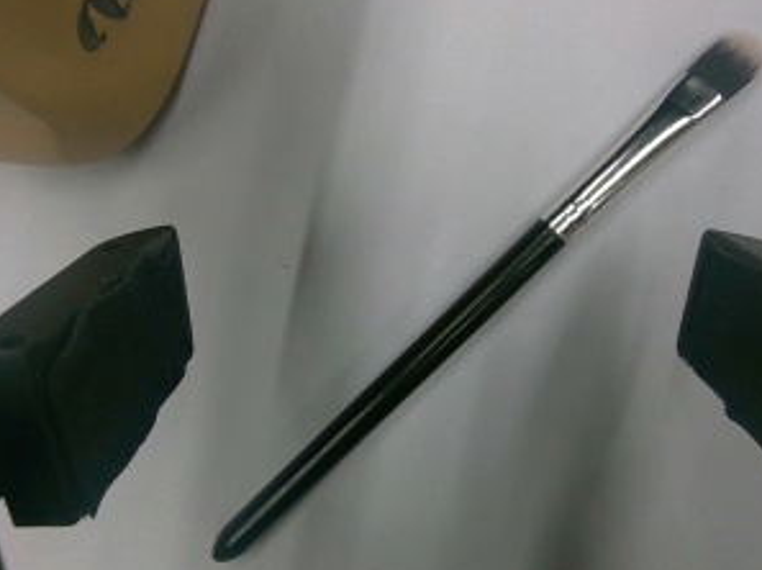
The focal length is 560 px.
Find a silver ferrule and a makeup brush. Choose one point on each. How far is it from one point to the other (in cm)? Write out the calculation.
Silver ferrule: at (691, 101), depth ≈ 11.0 cm
Makeup brush: at (722, 73), depth ≈ 10.9 cm
Difference in the image plane ≈ 0.8 cm
Depth difference = 11.0 - 10.9 = 0.1 cm
Distance = sqrt(difference in the image plane^2 + depth difference^2) = sqrt(0.8^2 + 0.1^2) = 0.8 cm
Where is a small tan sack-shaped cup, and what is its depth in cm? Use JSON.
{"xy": [19, 60], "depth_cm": 8.1}
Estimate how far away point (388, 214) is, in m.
0.120
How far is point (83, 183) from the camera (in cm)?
12.6
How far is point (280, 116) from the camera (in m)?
0.120
